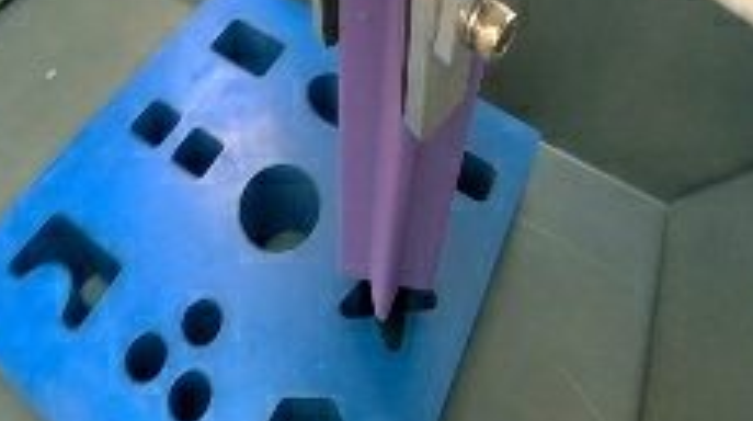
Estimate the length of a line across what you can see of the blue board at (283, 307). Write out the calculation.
True size ≈ 22.7 cm
Edge pixels: (43, 178), (445, 395)
Size in the image = √((445 - 43)² + (395 - 178)²) = 457 px
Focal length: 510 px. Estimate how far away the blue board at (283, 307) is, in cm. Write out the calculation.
Distance = focal length × true size / size in the image = 510 × 22.7 / 457 = 25.3 cm
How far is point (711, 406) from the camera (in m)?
0.239
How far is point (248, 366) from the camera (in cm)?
22.9
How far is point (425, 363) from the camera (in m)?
0.231
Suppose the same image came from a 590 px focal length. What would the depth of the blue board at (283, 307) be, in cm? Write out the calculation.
Distance = focal length × true size / size in the image = 590 × 22.7 / 457 = 29.3 cm
